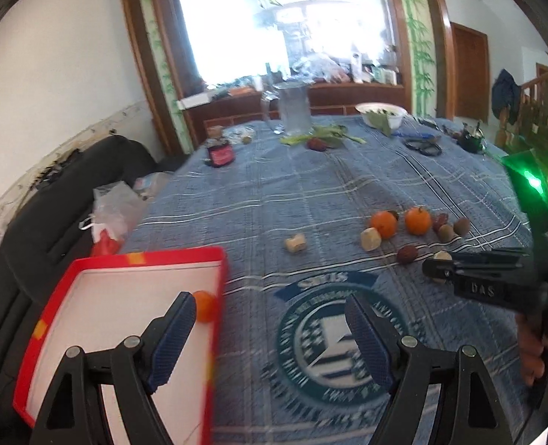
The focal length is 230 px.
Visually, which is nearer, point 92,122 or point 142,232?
point 142,232

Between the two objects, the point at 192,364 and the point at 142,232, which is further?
the point at 142,232

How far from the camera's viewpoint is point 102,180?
2.996ft

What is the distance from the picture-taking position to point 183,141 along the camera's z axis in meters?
1.46

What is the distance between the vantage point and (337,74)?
2.906 ft

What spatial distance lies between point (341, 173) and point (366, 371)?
0.31 meters

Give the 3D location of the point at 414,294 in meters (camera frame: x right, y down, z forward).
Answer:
(0.138, 0.068, 0.188)

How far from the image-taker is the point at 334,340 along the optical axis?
6.77 inches

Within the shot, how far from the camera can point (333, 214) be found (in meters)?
0.31

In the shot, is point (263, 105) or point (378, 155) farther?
point (263, 105)

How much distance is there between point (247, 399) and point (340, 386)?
0.07 m

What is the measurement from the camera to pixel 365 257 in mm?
238

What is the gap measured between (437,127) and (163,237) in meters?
0.78

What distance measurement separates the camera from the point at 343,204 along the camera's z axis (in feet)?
1.05

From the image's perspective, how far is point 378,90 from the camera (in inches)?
33.65

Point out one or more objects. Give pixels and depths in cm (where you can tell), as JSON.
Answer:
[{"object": "red-rimmed white tray", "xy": [141, 259], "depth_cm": 25.7}, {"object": "black sofa", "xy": [31, 234]}]

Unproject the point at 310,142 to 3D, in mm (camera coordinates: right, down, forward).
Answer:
(81, -175, 480)

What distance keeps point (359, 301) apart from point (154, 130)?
1.89 m
